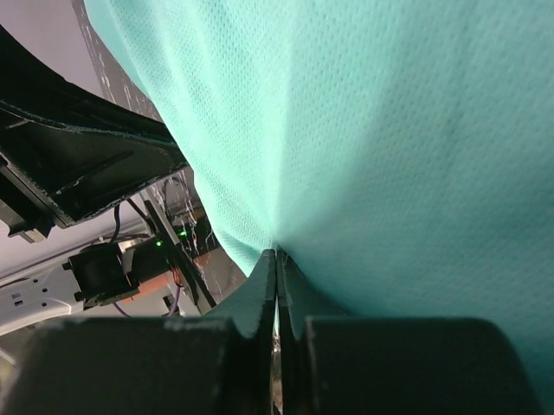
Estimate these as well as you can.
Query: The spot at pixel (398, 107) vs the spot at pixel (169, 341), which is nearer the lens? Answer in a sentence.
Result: The closer one is the spot at pixel (169, 341).
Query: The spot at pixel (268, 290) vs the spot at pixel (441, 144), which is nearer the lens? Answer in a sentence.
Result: The closer one is the spot at pixel (441, 144).
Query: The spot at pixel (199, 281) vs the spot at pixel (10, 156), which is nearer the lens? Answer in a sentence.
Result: The closer one is the spot at pixel (10, 156).
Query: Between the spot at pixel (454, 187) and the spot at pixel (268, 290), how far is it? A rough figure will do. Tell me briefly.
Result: Somewhere around 2 inches.
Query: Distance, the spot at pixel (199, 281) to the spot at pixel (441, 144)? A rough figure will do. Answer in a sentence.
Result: My estimate is 18 inches.
